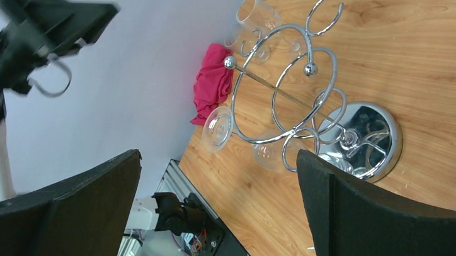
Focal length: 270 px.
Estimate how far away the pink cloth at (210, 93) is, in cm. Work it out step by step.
Physical span ≈ 26.0 cm
Endpoints: (203, 125), (222, 46)
Apparent span = sqrt((222 - 203)^2 + (125 - 46)^2) = 81 px
Depth = focal length * physical span / apparent span = 270 * 26.0 / 81 = 86.7 cm
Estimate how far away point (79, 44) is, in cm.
37.5
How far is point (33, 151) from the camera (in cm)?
75.0
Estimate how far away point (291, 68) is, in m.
0.654
